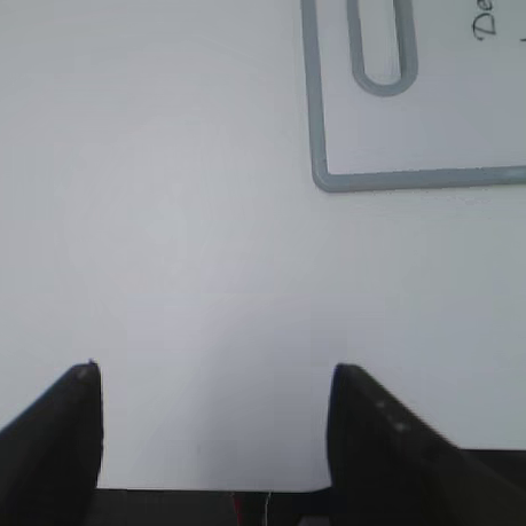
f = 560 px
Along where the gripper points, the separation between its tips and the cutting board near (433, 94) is 25.7 centimeters.
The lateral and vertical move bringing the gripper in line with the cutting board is 13.6 centimeters right and 4.5 centimeters up.
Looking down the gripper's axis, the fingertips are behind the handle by 27.8 centimeters.
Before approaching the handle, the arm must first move 12.1 centimeters right and 8.1 centimeters up.
